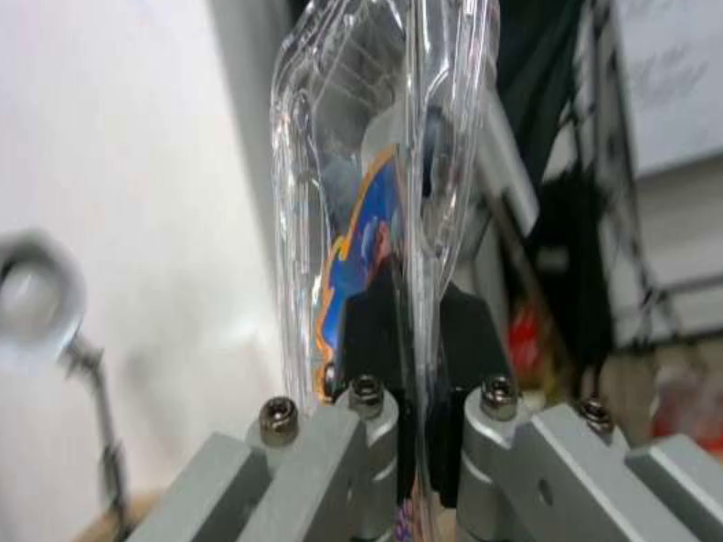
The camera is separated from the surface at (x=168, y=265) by 31.3 in.
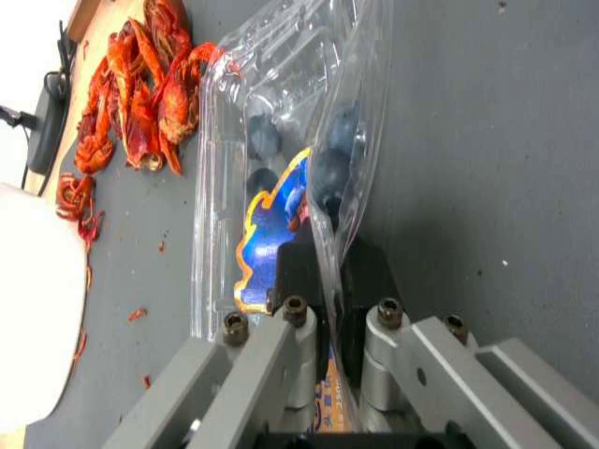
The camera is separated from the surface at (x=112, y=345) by 11.5 in.
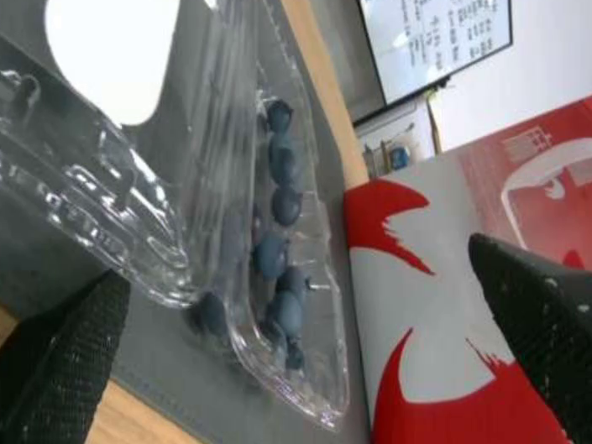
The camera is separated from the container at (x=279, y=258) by 7.9 in.
